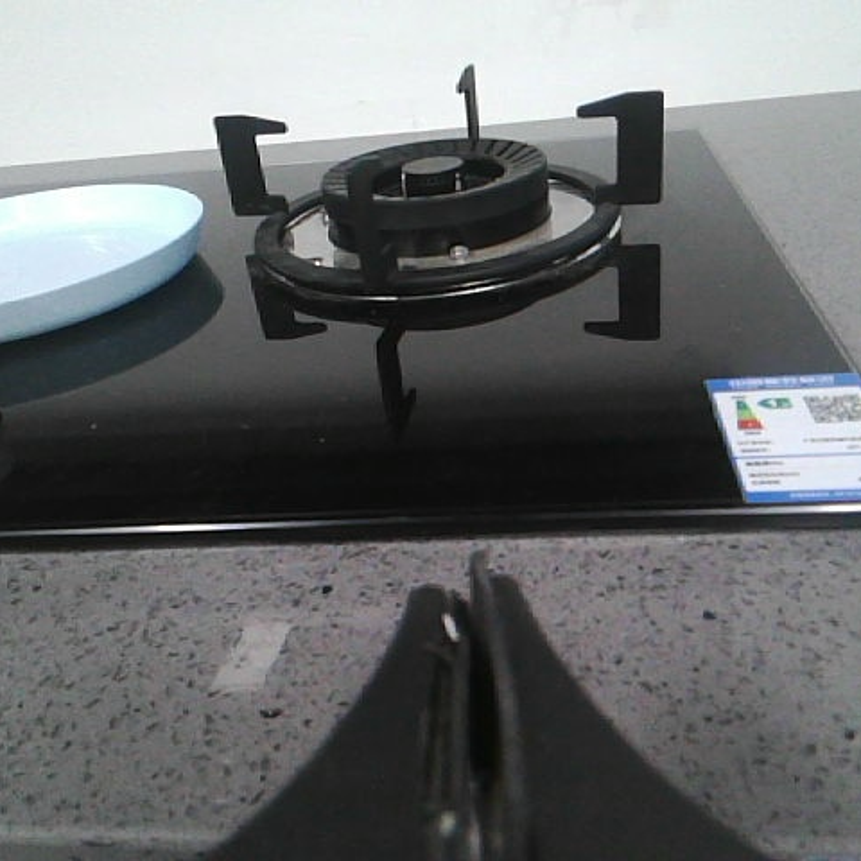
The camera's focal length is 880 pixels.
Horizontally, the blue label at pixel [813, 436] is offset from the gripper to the right.
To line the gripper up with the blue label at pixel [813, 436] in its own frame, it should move 9.7 centimeters right and 2.3 centimeters down.
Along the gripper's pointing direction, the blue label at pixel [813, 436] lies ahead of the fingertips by 13.2 centimeters.
